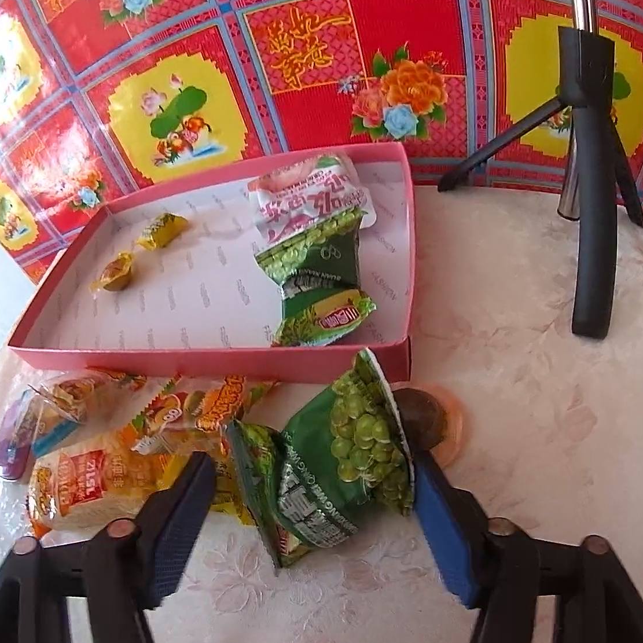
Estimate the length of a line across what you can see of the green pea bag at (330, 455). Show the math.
Physical size: about 5.5 cm
Endpoints: (243, 494), (400, 424)
Apparent size = sqrt((400 - 243)^2 + (494 - 424)^2) = 172 px
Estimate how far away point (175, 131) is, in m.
0.217
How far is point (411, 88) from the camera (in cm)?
16.9
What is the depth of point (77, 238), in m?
0.257
